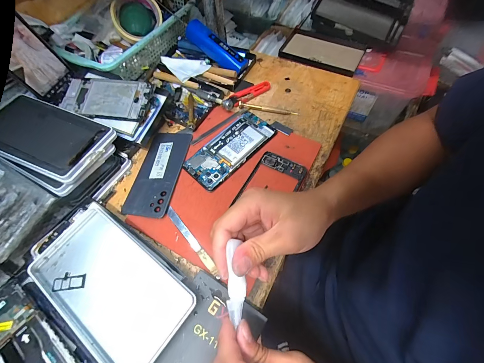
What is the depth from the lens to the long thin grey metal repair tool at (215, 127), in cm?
42.6
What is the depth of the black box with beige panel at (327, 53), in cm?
55.0
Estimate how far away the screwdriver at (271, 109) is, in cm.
43.7
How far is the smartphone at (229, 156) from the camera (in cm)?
38.8
